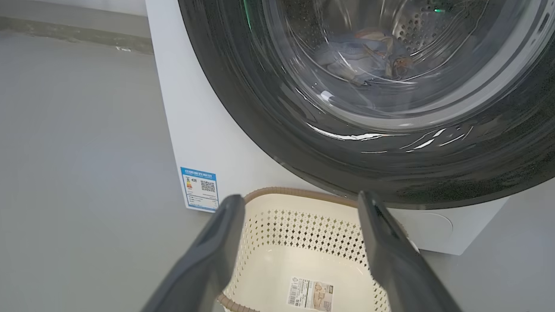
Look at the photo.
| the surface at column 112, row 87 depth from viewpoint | 36 in |
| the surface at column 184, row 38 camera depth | 15 in |
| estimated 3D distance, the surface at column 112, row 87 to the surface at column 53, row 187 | 15 in |
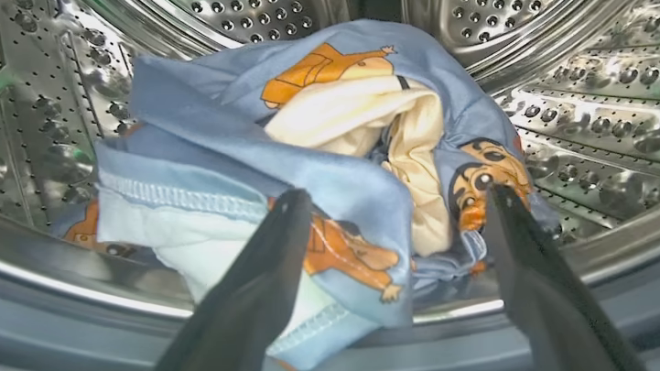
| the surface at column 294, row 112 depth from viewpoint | 6 in |
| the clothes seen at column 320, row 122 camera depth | 6 in |
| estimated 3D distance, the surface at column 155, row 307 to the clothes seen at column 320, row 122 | 3 in |
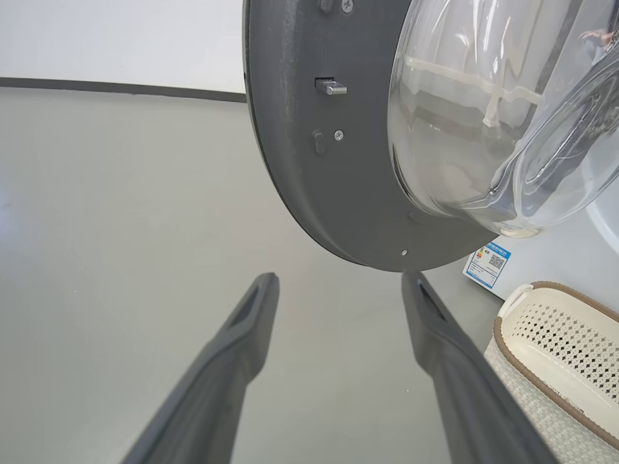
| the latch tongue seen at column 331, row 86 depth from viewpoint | 7 in |
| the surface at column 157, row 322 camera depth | 24 in |
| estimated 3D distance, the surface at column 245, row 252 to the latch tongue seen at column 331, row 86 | 23 in |
